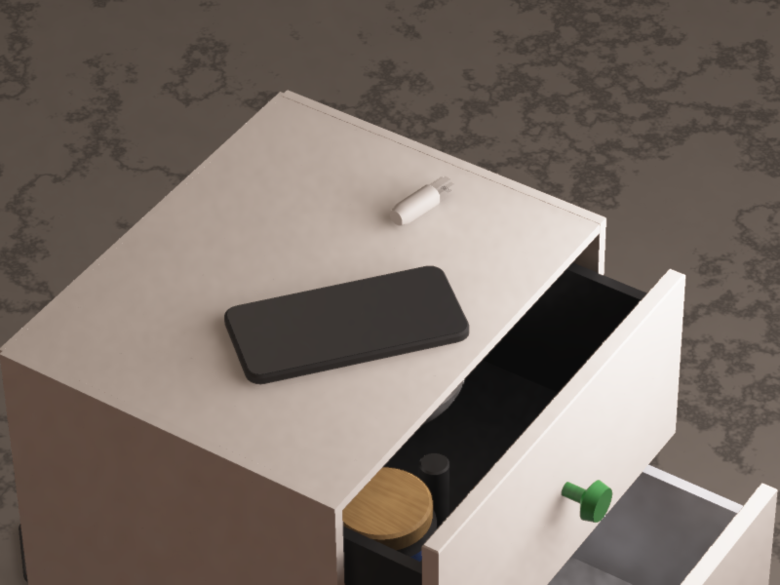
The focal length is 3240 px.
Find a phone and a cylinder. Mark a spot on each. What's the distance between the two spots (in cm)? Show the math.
Phone: at (345, 325), depth ≈ 204.6 cm
Cylinder: at (437, 483), depth ≈ 210.9 cm
Gap across the image ≈ 11.9 cm
Depth gap = 210.9 − 204.6 = 6.3 cm
Distance = √(gap across the image² + depth gap²) = √(11.9² + 6.3²) = 13.5 cm
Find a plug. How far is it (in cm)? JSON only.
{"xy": [421, 201], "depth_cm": 212.9}
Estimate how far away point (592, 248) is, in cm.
214.7
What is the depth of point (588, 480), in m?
2.091
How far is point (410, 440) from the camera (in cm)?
219.6
